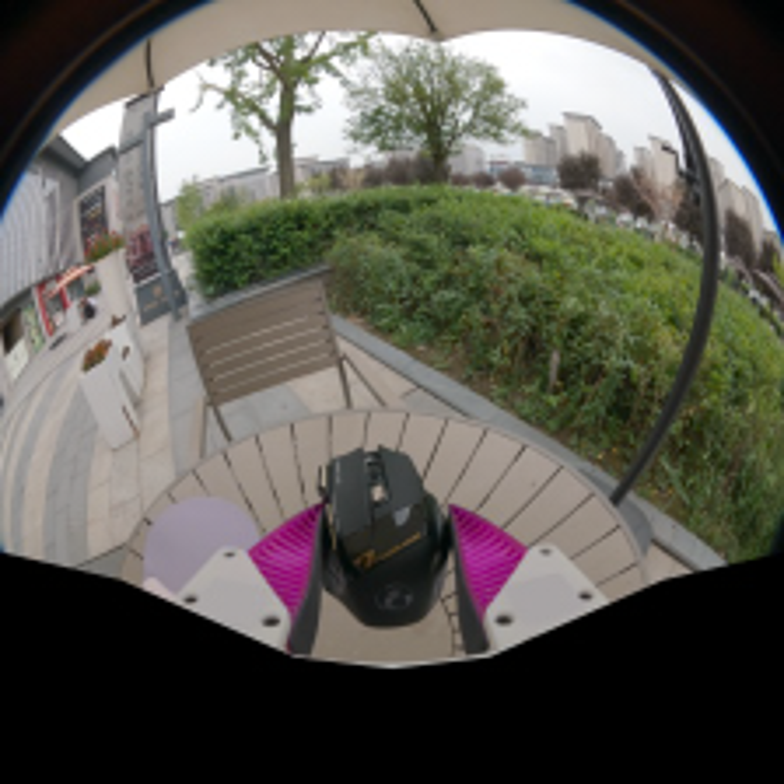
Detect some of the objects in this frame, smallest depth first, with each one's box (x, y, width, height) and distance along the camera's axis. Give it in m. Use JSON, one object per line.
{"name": "light purple round object", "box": [144, 497, 118, 95], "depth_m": 0.346}
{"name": "brown slatted chair", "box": [189, 276, 213, 182], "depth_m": 0.945}

